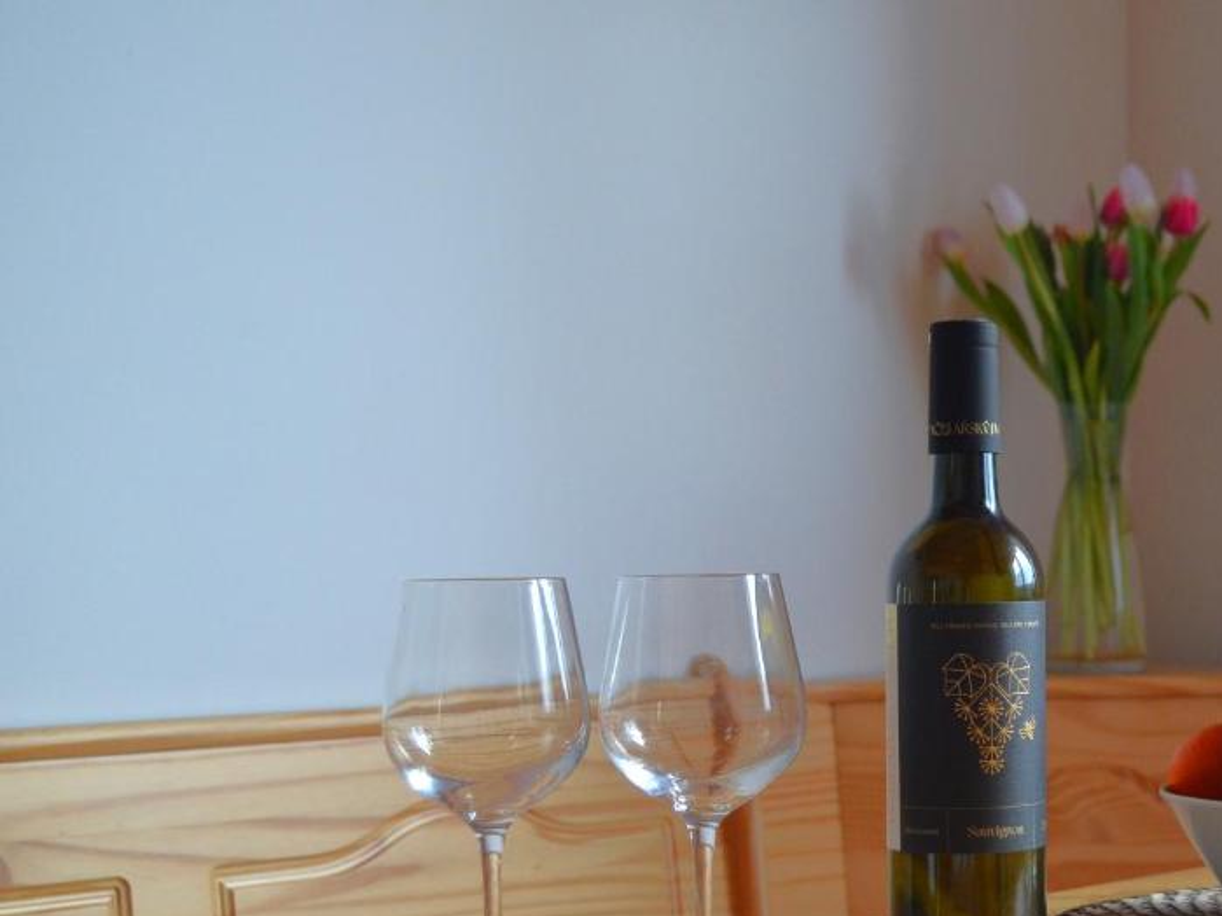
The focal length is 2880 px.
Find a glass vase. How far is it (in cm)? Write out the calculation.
Location: (1097, 551)
Edges: (1090, 409), (1100, 670)
Apparent size = sqrt((1100 - 1090)^2 + (670 - 409)^2) = 261 px
True size: about 22.8 cm
Distance = focal length * true size / apparent size = 2880 * 22.8 / 261 = 251.6 cm
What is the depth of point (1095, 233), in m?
2.488
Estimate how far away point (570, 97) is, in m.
2.236
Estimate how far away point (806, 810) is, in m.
2.237
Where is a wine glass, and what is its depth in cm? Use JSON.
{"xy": [490, 745], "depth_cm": 127.9}
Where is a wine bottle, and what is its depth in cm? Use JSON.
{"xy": [967, 722], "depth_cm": 125.9}
